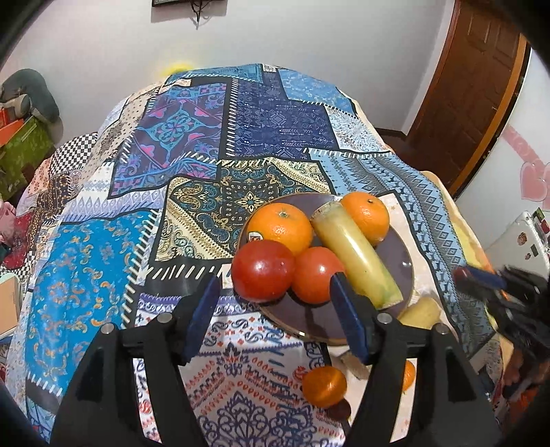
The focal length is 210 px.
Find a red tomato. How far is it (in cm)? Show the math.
Location: (262, 267)
Opposite edges: (259, 302), (265, 239)
Apparent size = sqrt((265 - 259)**2 + (302 - 239)**2) = 63 px
Actual size ~ 4.6 cm
Distance = focal length * actual size / apparent size = 210 * 4.6 / 63 = 15.3 cm
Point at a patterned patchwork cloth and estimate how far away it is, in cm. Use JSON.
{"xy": [138, 207], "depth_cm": 23.9}
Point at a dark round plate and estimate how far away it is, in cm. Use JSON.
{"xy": [318, 323], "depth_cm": 16.1}
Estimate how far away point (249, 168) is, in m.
0.311
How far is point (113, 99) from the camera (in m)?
0.814
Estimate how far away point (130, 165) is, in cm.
28.9
